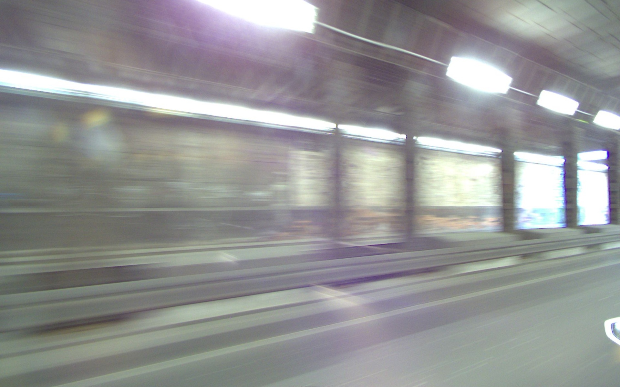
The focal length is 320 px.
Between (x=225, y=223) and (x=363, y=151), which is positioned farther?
(x=363, y=151)

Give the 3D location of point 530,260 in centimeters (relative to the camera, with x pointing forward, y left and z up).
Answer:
(746, -512, -146)

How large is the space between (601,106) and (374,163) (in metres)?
7.60

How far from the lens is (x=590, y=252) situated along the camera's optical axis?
8623mm

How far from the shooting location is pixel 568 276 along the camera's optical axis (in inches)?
262

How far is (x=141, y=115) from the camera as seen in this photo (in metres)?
9.07

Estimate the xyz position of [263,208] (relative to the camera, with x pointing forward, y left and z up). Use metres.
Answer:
(10.96, 1.70, -0.43)

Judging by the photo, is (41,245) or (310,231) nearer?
(41,245)

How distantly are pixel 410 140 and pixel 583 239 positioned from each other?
6889 mm

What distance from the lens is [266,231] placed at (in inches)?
435

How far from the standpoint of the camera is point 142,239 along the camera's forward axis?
910cm

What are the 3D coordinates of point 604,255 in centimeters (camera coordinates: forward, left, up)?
(869, -800, -157)

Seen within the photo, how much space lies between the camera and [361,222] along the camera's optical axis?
13.2m

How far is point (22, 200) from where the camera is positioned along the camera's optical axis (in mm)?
7829

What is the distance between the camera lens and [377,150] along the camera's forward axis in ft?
45.5

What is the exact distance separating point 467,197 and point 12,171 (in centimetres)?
1827

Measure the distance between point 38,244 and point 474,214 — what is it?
59.7 feet

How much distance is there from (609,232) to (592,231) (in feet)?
4.59

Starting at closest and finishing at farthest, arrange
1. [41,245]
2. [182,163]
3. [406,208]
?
[406,208]
[41,245]
[182,163]

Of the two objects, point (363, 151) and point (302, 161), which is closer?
point (302, 161)

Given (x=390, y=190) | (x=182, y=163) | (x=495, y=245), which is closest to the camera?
(x=495, y=245)

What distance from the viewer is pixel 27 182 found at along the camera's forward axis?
25.9 ft

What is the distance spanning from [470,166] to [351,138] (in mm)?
14346
